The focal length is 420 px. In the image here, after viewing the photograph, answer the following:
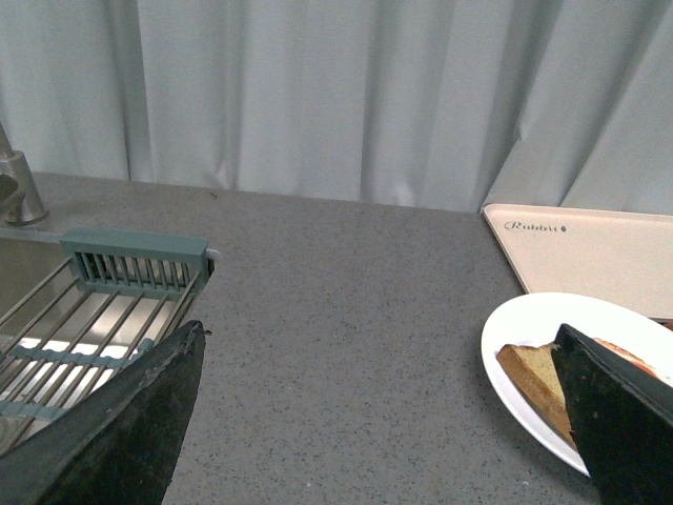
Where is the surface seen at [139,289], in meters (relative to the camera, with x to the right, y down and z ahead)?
(-0.247, 0.039, 0.524)

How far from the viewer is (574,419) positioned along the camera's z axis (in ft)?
0.294

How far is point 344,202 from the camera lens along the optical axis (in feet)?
2.319

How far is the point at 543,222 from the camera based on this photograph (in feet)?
2.250

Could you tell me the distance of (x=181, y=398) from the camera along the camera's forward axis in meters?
0.086

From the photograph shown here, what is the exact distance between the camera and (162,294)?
517 mm

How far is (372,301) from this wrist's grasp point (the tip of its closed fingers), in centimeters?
38.9

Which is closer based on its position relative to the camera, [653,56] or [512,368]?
[512,368]

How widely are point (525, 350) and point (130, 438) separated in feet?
1.232

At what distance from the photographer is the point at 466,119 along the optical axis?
0.608 m

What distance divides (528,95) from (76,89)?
66.5 cm

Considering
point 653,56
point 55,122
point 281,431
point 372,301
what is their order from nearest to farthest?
point 281,431, point 372,301, point 653,56, point 55,122

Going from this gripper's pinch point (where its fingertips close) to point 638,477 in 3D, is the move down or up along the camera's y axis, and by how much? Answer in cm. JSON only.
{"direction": "down", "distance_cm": 1.7}

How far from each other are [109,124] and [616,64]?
745mm

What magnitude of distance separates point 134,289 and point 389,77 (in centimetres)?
44.8

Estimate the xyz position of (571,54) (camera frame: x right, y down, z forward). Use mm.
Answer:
(312, -271, 551)

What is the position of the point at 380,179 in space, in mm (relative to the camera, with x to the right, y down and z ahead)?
(71, -128, 678)

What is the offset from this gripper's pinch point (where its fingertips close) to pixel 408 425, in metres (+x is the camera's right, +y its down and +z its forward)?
(0.052, 0.119, 0.250)

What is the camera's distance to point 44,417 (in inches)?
14.50

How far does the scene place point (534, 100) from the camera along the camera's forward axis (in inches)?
22.95

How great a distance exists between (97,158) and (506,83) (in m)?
0.653

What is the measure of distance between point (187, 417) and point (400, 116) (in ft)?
1.954

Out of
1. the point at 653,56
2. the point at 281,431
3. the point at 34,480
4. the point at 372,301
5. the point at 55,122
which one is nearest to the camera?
the point at 34,480

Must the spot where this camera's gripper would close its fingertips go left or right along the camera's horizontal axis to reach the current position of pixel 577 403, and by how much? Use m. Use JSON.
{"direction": "right", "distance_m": 0.042}

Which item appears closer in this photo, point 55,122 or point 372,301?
point 372,301

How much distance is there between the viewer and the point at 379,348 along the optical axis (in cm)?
42.5
